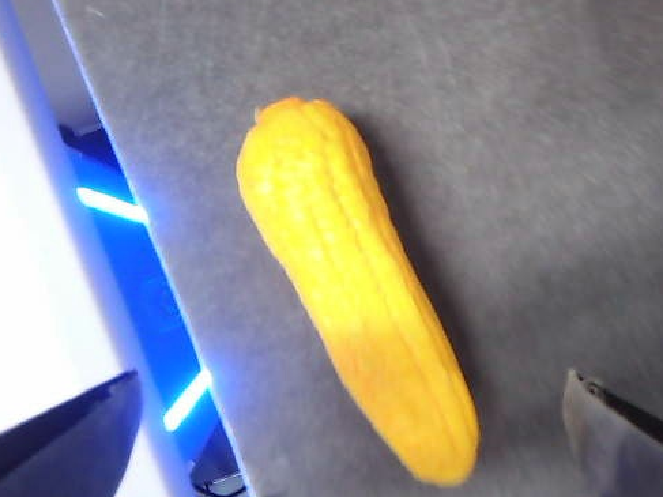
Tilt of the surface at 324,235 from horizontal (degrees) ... 5 deg
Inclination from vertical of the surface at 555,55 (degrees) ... 90 deg
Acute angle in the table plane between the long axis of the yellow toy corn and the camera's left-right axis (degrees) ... 64 deg
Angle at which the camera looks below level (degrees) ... 85 deg
